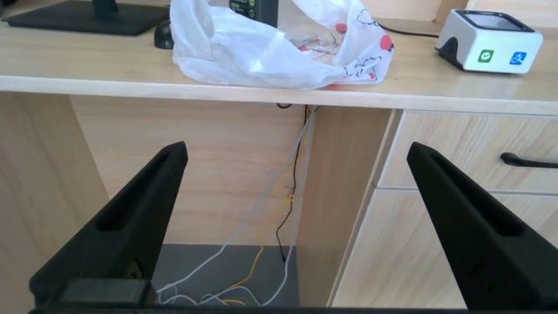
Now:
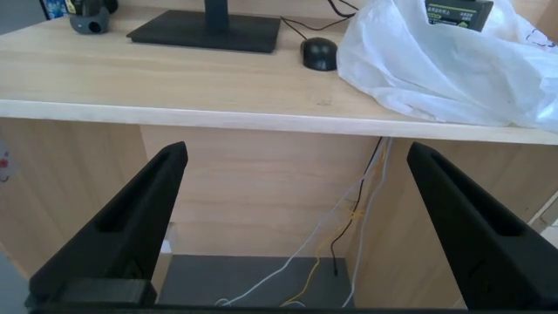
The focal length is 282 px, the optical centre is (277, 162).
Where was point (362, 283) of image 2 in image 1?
[299, 267]
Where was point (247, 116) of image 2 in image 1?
[52, 82]
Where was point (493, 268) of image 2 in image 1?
on the gripper
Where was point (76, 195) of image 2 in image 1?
out of view
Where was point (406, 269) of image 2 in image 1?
[317, 248]
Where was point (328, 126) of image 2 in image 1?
[126, 91]
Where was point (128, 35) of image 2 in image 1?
[5, 19]
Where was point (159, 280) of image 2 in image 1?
hidden
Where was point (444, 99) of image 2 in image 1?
[216, 64]
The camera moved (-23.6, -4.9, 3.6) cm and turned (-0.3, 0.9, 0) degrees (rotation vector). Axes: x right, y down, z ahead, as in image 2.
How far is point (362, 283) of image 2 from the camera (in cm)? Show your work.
Same point in image 1: (299, 267)
Lens distortion: small
Without the rotation = (299, 267) rotated by (0.3, -0.9, 0) degrees = (295, 265)
Shift in x = 295 - 362 = -67 px
Pixels from centre = 295 - 277 = 18 px
Depth = (focal length * move right - pixels from centre * move ahead) / shift = (282 * (-23.6) - 18 * 3.6) / (-67) = (-6655.2 - 64.8) / (-67) = -6720 / (-67) = 100.3 cm
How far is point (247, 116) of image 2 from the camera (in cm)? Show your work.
Same point in image 1: (52, 82)
Lens distortion: small
Without the rotation = (52, 82) rotated by (0.3, -0.9, 0) degrees = (44, 79)
Shift in x = 44 - 247 = -203 px
Pixels from centre = 44 - 277 = -233 px
Depth = (focal length * move right - pixels from centre * move ahead) / shift = (282 * (-23.6) - (-233) * 3.6) / (-203) = (-6655.2 - (-838.8)) / (-203) = -5816.4 / (-203) = 28.7 cm
